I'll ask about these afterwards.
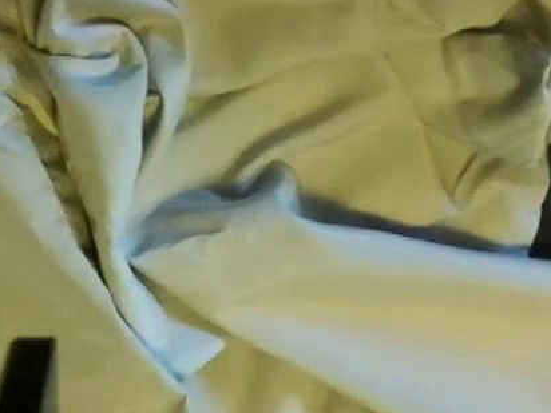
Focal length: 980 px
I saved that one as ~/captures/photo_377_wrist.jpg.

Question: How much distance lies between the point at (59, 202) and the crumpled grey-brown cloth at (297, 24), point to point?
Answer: 124 millimetres.

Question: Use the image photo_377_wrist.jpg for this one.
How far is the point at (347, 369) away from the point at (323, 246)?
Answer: 62 millimetres.

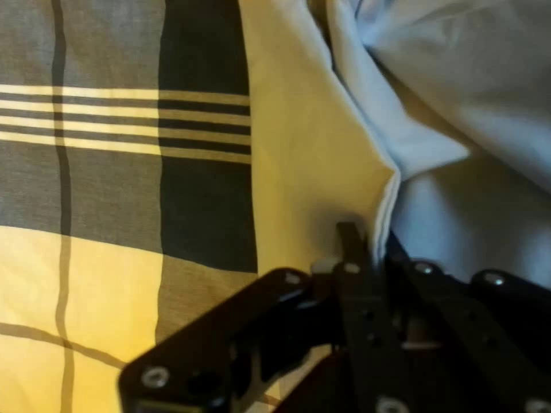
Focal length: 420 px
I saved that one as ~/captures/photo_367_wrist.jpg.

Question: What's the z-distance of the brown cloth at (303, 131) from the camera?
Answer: 181 millimetres.

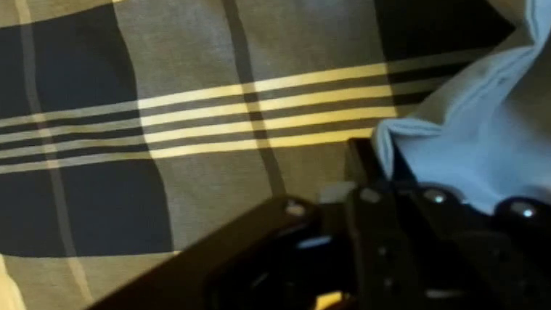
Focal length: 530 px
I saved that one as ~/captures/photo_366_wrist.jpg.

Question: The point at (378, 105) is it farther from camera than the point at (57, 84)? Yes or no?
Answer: No.

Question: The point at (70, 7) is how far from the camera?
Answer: 333 millimetres.

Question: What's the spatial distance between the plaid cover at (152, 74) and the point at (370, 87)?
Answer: 136 millimetres.

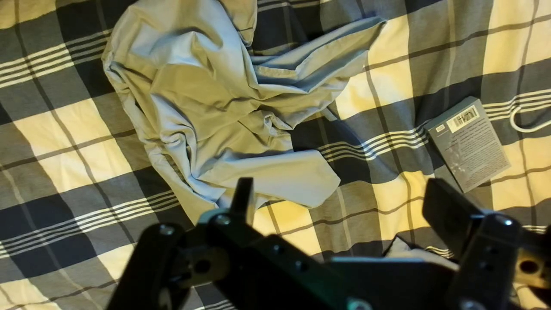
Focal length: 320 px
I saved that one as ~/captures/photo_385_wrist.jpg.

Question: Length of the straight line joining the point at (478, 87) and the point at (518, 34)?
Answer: 110 millimetres.

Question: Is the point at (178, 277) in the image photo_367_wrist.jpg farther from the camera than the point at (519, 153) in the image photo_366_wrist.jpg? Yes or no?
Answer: Yes.

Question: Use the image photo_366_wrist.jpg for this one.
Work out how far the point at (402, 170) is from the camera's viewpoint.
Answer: 146 millimetres.

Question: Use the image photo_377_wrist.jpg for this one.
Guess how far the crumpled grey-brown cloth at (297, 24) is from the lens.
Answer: 415 millimetres.

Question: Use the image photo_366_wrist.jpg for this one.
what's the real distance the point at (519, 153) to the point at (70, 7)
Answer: 274 millimetres.

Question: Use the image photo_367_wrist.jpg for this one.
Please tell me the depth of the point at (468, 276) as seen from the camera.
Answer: 183 millimetres.

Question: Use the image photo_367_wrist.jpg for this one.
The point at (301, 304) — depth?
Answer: 118 millimetres.

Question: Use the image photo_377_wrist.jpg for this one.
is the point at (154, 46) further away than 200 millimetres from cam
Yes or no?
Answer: Yes.

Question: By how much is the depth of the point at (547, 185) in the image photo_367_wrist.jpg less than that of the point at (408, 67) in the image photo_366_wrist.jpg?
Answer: 82 millimetres.

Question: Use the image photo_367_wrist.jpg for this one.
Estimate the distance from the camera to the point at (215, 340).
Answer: 95 millimetres.

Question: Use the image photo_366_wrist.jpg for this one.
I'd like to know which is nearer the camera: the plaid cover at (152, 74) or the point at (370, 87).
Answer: The point at (370, 87).

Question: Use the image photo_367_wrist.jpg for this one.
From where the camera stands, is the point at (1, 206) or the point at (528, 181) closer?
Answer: The point at (528, 181).

